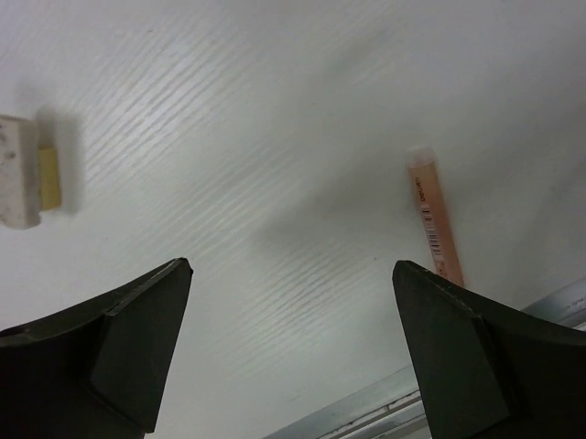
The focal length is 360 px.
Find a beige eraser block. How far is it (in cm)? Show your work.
Pixel: (19, 133)
Opposite edges: (20, 119), (20, 228)
Apparent size = 228 - 119 = 109 px
Actual size: about 5.4 cm
Depth = focal length * actual size / apparent size = 360 * 5.4 / 109 = 17.8 cm
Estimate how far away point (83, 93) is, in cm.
17.5
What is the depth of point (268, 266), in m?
0.19
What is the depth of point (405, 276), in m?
0.13
